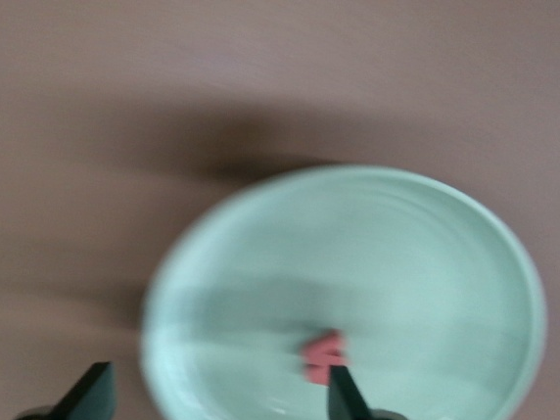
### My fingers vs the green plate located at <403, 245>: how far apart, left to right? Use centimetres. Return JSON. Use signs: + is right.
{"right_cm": 9}

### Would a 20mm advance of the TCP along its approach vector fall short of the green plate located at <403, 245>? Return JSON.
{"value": true}

